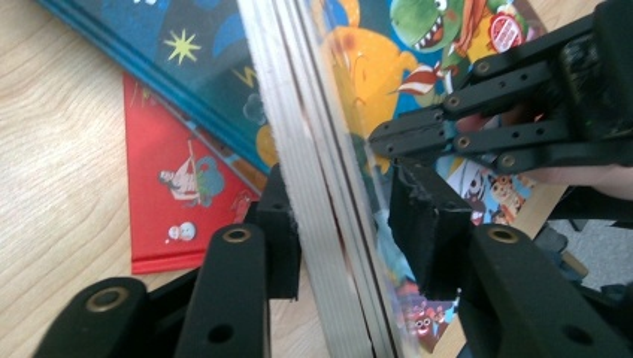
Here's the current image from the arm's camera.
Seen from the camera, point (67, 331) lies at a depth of 5.0 centimetres.
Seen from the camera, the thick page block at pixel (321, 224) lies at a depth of 7.5 centimetres.
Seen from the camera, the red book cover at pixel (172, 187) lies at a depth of 17.4 centimetres.
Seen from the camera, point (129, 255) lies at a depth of 17.5 centimetres.
